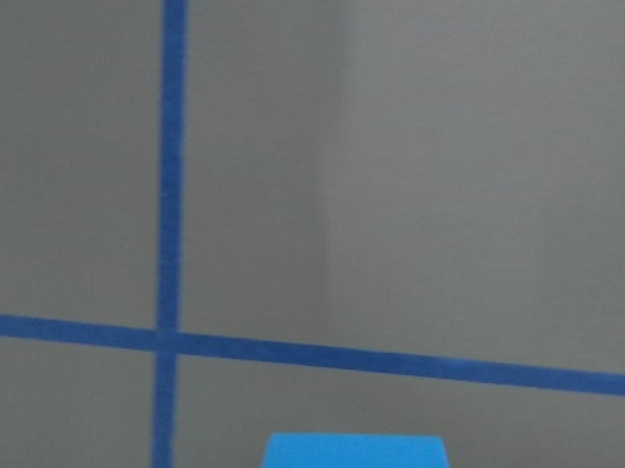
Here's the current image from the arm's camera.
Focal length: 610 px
1. i need the depth for point [82, 281]
284 millimeters
2. So how far away from us is point [418, 77] in this picture?
268 millimeters
3. So how far is point [151, 241] from point [585, 367]?
211 millimeters
4. What is the depth value of point [514, 11]?
263 millimeters
